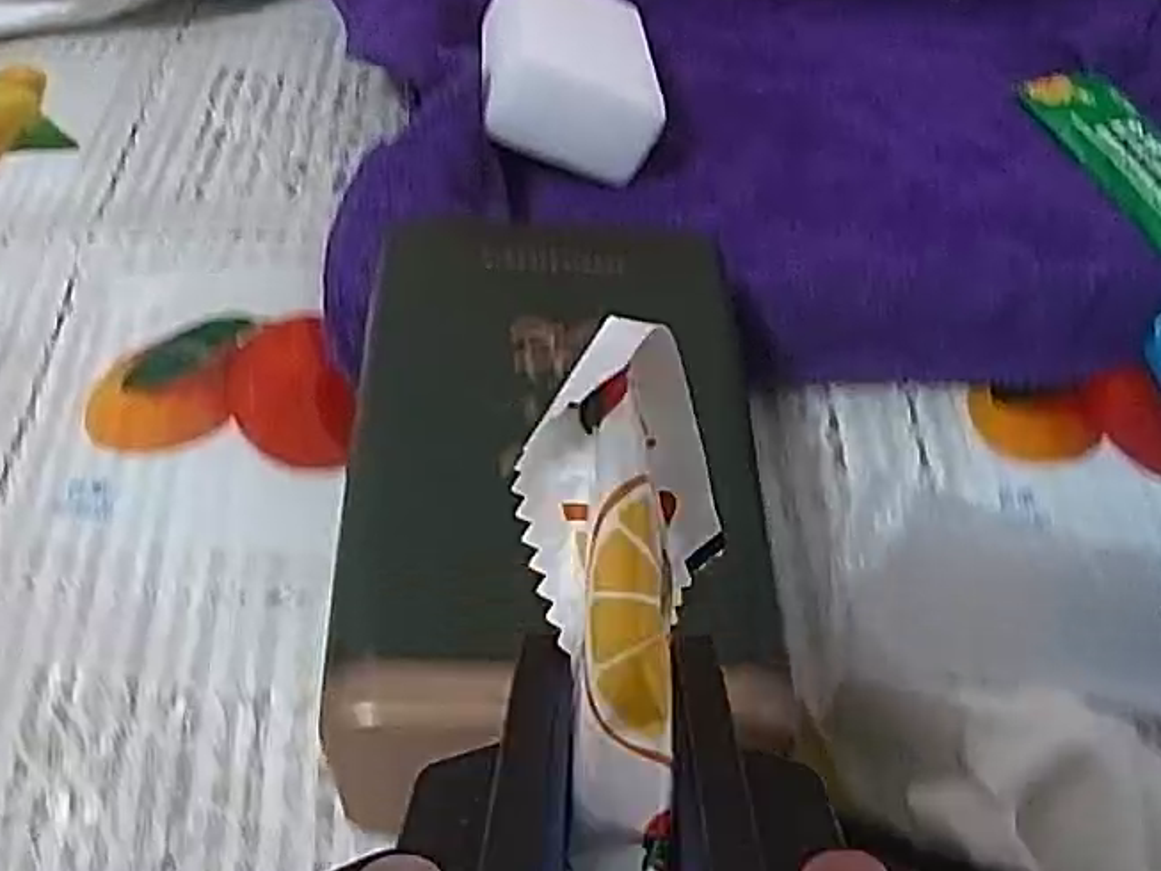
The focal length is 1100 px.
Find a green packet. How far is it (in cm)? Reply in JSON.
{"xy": [1136, 162], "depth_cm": 38.1}
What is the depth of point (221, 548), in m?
0.25
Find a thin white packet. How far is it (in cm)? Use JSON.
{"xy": [621, 509], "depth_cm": 13.7}
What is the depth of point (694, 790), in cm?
9.0
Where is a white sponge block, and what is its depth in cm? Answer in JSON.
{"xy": [576, 73], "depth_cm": 31.8}
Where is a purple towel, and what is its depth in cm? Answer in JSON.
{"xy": [861, 171], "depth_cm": 36.7}
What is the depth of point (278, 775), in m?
0.21
